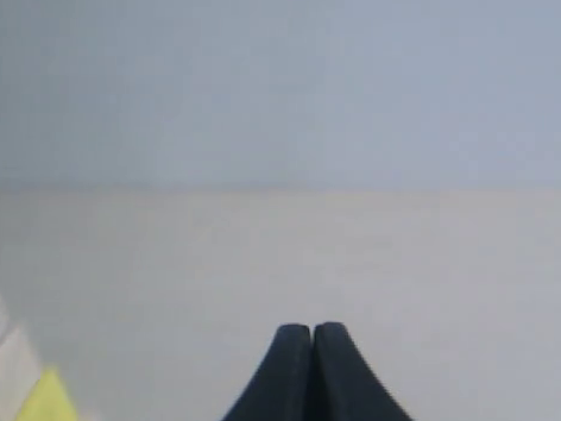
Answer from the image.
**Question:** Compute the depth of the spot at pixel x=476, y=24 in camera coordinates. [mm] Leave out the unit.
**Answer:** 597

**Question:** Can you tell me which is farther away, the spot at pixel x=234, y=86 or the spot at pixel x=203, y=349?
**Answer:** spot at pixel x=234, y=86

**Question:** Tell me how far into the scene the spot at pixel x=234, y=331 sits, measured from the camera. [mm] Leave out the unit.
**Answer:** 612

